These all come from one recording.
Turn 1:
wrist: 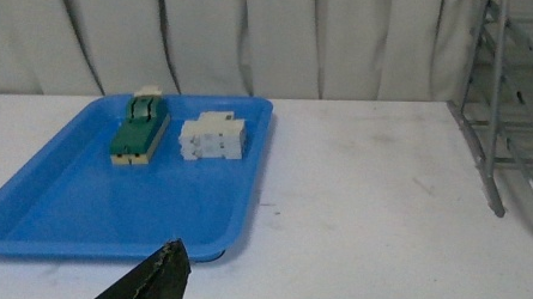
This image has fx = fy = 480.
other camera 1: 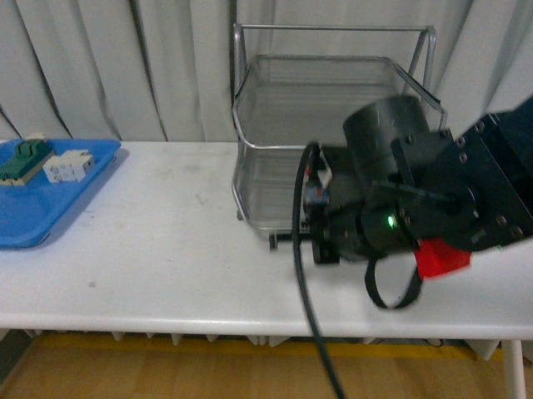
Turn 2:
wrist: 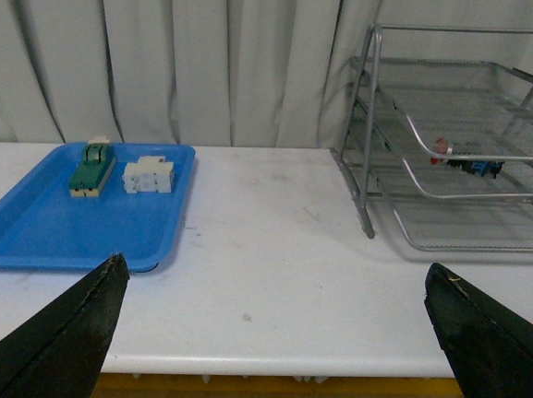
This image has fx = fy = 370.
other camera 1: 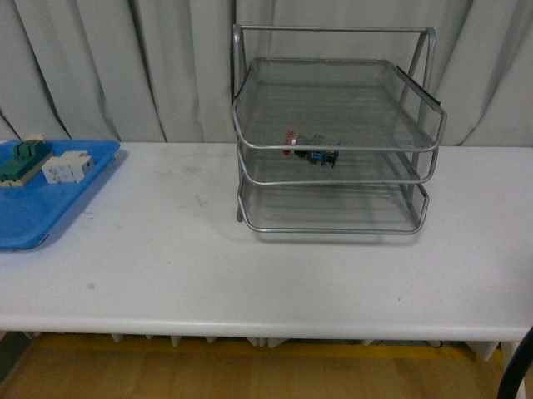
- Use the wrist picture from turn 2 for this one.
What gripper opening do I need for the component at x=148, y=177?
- 8.0 cm
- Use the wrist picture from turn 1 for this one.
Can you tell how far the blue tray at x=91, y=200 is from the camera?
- I'd estimate 54.1 cm.
